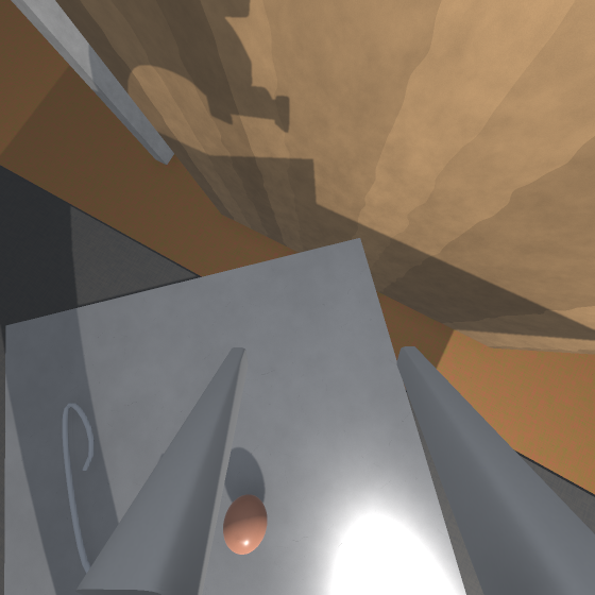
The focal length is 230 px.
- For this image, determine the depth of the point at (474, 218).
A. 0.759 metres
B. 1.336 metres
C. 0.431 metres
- C
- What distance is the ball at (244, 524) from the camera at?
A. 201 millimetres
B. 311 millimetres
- A
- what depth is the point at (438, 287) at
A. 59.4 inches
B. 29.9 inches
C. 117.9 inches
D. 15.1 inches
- B
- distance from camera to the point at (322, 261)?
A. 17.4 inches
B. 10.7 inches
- B
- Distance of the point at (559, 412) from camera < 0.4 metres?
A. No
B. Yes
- A
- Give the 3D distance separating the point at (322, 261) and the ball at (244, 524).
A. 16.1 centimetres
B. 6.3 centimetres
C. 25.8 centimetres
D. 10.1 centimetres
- C
